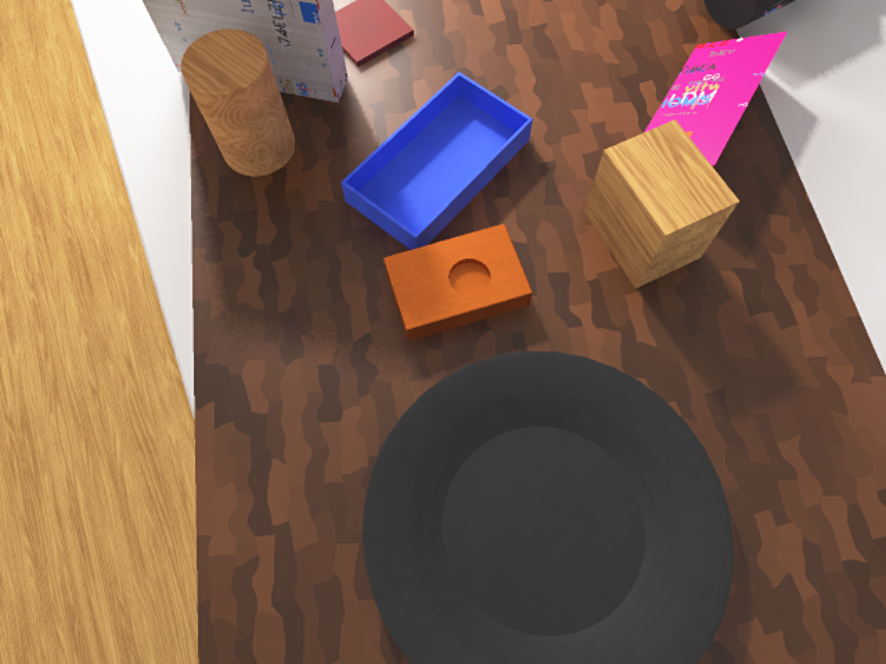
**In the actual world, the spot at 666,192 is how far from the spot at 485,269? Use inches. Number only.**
4.4

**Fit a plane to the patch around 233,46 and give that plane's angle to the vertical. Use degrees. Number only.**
90

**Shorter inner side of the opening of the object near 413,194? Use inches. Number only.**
2.3

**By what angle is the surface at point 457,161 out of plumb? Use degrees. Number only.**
90

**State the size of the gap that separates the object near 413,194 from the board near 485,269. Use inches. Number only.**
0.2

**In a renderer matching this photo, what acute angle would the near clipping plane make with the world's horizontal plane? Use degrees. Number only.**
23

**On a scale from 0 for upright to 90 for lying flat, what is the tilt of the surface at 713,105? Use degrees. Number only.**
54

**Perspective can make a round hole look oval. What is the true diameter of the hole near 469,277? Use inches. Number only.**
1.0

